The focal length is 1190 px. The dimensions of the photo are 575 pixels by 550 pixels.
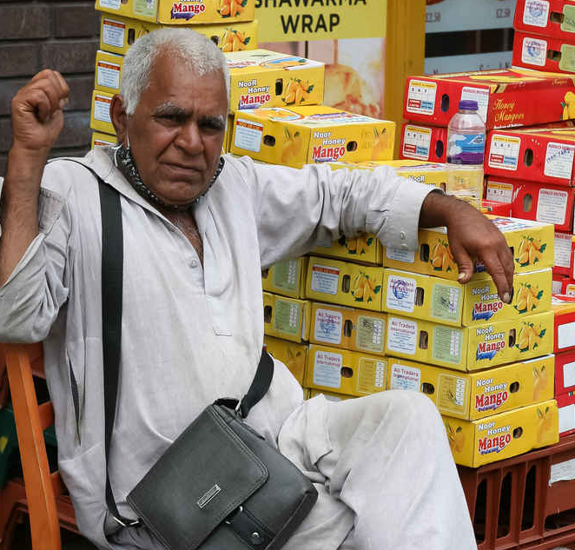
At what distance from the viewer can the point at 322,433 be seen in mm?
3043

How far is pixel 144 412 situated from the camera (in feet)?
9.26

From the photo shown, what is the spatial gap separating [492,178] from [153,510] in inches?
81.4

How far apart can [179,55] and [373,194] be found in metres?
0.69

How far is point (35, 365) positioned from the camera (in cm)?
294

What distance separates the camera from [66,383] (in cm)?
282

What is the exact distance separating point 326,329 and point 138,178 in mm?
823

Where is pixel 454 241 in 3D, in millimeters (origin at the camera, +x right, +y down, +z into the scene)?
(439, -89, 3136)

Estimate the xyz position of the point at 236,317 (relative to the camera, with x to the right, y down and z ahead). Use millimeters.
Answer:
(-128, 107, 3010)

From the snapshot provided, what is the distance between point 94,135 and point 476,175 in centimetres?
129

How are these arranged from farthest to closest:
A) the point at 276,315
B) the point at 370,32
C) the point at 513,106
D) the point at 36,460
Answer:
the point at 370,32
the point at 513,106
the point at 276,315
the point at 36,460

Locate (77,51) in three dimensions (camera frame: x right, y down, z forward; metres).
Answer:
(-0.78, -0.83, 4.43)

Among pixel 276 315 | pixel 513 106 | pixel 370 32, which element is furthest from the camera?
pixel 370 32

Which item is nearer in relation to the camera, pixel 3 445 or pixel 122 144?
pixel 122 144

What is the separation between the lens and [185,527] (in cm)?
272

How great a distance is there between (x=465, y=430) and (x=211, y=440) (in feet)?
2.75

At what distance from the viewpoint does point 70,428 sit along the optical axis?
2821 mm

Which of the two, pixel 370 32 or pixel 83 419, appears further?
pixel 370 32

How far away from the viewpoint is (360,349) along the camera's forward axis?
3.44m

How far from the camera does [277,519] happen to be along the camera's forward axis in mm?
2715

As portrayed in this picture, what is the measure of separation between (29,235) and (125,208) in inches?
14.9

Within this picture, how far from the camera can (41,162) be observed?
2.62 m
